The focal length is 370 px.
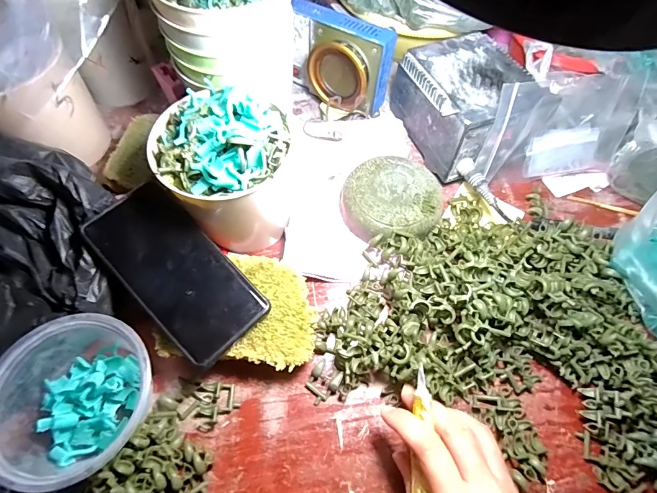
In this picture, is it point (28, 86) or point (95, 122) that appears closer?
point (28, 86)

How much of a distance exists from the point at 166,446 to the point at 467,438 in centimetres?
22.5

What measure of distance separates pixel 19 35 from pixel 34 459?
0.329m

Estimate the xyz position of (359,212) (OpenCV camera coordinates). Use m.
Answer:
(0.032, -0.035, 0.379)

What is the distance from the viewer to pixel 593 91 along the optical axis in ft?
1.307

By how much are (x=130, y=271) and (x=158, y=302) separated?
0.121 feet

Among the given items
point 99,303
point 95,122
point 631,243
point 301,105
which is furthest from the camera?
point 301,105

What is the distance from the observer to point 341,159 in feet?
1.453

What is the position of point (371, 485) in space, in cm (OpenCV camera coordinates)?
(3.4, 19.2, 29.6)

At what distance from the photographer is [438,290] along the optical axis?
0.344 m

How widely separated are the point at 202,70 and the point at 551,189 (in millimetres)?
398

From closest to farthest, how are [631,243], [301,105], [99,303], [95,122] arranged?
1. [99,303]
2. [631,243]
3. [95,122]
4. [301,105]

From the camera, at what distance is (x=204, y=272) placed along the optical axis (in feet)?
1.026

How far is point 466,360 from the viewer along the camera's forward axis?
32.3 cm

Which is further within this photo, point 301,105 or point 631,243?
point 301,105

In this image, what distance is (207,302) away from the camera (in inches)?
12.00

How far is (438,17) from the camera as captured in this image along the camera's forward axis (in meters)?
0.421

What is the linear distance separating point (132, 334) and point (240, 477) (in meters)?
0.142

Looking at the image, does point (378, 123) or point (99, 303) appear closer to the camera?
point (99, 303)

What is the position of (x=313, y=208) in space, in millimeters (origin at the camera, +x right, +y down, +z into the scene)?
(-17, -41, 402)

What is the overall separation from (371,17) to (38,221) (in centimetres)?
42.9

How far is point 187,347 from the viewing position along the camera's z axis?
29.2 cm

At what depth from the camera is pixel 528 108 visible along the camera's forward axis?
1.191 ft
